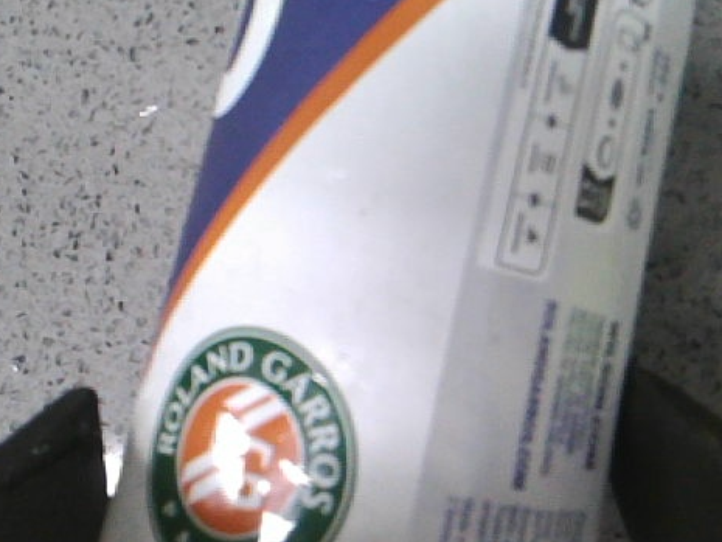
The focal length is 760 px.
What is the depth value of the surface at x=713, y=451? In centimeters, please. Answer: 9.1 centimeters
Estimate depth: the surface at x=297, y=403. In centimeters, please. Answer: 8.8 centimeters
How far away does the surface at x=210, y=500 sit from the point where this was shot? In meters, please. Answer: 0.090 meters
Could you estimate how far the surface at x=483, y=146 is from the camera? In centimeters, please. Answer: 8.9 centimeters
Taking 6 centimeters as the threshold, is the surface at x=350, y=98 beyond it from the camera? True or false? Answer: True
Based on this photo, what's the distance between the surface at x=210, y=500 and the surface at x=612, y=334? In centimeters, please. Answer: 5.4 centimeters
